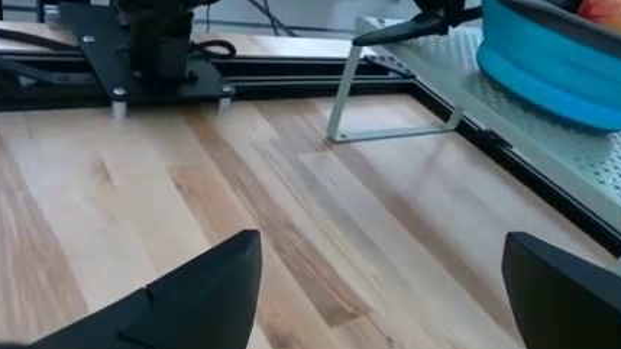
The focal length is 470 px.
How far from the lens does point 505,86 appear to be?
0.365 metres

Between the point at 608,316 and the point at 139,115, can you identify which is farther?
the point at 139,115

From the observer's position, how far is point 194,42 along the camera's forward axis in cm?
53.2

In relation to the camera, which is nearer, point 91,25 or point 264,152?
point 264,152

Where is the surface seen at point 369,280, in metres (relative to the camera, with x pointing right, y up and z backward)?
(0.046, -0.081, -0.361)

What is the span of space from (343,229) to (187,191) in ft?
0.434

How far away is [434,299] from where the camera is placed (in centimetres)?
36.4

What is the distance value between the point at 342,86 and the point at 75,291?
306 mm

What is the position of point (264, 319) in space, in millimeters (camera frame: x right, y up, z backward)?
(-29, -93, -306)

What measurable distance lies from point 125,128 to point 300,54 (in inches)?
11.99

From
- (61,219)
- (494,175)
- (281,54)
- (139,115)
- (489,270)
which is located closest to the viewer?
(61,219)

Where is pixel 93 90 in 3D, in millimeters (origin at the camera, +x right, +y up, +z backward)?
(-193, 75, -432)

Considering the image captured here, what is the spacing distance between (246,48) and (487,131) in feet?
1.103

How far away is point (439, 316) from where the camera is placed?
0.349m

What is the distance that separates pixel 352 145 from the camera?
52.3cm

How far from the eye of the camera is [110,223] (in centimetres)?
33.6

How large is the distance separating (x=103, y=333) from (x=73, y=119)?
405 millimetres

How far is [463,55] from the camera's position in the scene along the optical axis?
44.4 centimetres

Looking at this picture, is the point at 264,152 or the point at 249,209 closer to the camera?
the point at 249,209

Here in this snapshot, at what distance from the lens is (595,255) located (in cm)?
48.0

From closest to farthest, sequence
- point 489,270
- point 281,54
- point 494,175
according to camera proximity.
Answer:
point 489,270, point 494,175, point 281,54

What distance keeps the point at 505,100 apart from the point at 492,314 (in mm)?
173

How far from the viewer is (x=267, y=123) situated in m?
0.508
